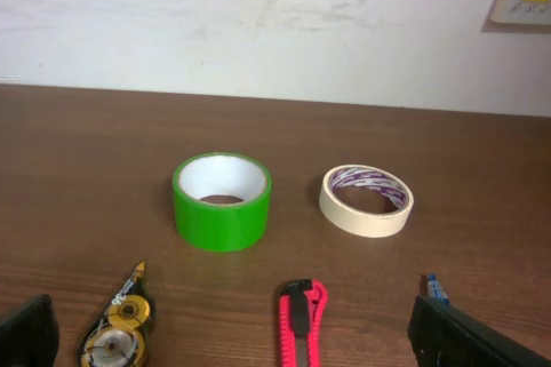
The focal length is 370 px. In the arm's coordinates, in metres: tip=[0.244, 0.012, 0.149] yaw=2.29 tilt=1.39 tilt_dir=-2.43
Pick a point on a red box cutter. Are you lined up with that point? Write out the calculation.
Red box cutter: pixel (302, 303)
Spot straight below the gripper: below the picture
Error right in the picture ≈ 0.055 m
Error up in the picture ≈ 0.116 m
Picture right, in the arm's axes = (cos(yaw), sin(yaw)) = (cos(2.29), sin(2.29)) = (-0.659, 0.752)
Picture up, in the arm's axes = (-sin(yaw), cos(yaw)) = (-0.752, -0.659)
Move = error right × picture right + error up × picture up = 0.055 × (-0.659, 0.752) + 0.116 × (-0.752, -0.659) = (-0.123, -0.035) m
Goal = tip + move = (0.244, 0.012) + (-0.123, -0.035) = (0.121, -0.023) m
Distance to move = √((-0.123)² + (-0.035)²) = 0.128 m
Lined up (within 0.02 m)? 0.128 ≥ 0.02, so no
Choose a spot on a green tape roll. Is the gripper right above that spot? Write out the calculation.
Green tape roll: pixel (221, 226)
Spot straight below the gripper: below the picture
Error right in the picture ≈ -0.008 m
Error up in the picture ≈ 0.176 m
Picture right, in the arm's axes = (cos(yaw), sin(yaw)) = (cos(2.29), sin(2.29)) = (-0.659, 0.752)
Picture up, in the arm's axes = (-sin(yaw), cos(yaw)) = (-0.752, -0.659)
Move = error right × picture right + error up × picture up = -0.008 × (-0.659, 0.752) + 0.176 × (-0.752, -0.659) = (-0.127, -0.122) m
Goal = tip + move = (0.244, 0.012) + (-0.127, -0.122) = (0.117, -0.110) m
Distance to move = √((-0.127)² + (-0.122)²) = 0.176 m
Lined up (within 0.02 m)? 0.176 ≥ 0.02, so no
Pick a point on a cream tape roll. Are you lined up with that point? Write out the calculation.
Cream tape roll: pixel (368, 224)
Spot straight below the gripper: below the picture
Error right in the picture ≈ 0.130 m
Error up in the picture ≈ 0.203 m
Picture right, in the arm's axes = (cos(yaw), sin(yaw)) = (cos(2.29), sin(2.29)) = (-0.659, 0.752)
Picture up, in the arm's axes = (-sin(yaw), cos(yaw)) = (-0.752, -0.659)
Move = error right × picture right + error up × picture up = 0.130 × (-0.659, 0.752) + 0.203 × (-0.752, -0.659) = (-0.238, -0.036) m
Goal = tip + move = (0.244, 0.012) + (-0.238, -0.036) = (0.006, -0.024) m
Distance to move = √((-0.238)² + (-0.036)²) = 0.241 m
Lined up (within 0.02 m)? 0.241 ≥ 0.02, so no
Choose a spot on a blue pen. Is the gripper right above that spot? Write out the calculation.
Blue pen: pixel (434, 288)
Spot straight below the gripper: below the picture
Error right in the picture ≈ 0.167 m
Error up in the picture ≈ 0.137 m
Picture right, in the arm's axes = (cos(yaw), sin(yaw)) = (cos(2.29), sin(2.29)) = (-0.659, 0.752)
Picture up, in the arm's axes = (-sin(yaw), cos(yaw)) = (-0.752, -0.659)
Move = error right × picture right + error up × picture up = 0.167 × (-0.659, 0.752) + 0.137 × (-0.752, -0.659) = (-0.213, 0.035) m
Goal = tip + move = (0.244, 0.012) + (-0.213, 0.035) = (0.031, 0.047) m
Distance to move = √((-0.213)² + 0.035²) = 0.216 m
Lined up (within 0.02 m)? 0.216 ≥ 0.02, so no
